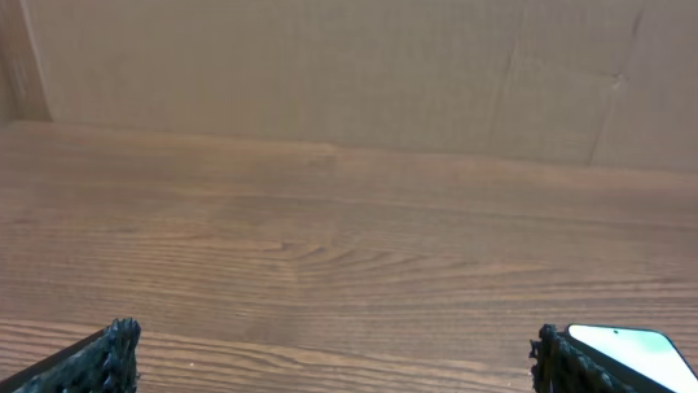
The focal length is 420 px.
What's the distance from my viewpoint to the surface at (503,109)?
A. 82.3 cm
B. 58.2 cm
B
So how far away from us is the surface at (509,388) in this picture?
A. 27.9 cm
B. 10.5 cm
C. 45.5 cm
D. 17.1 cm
A
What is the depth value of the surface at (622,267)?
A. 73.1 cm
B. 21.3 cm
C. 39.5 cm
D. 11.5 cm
C
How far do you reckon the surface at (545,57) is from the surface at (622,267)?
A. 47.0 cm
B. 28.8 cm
B
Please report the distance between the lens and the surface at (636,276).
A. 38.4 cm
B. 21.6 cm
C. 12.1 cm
A
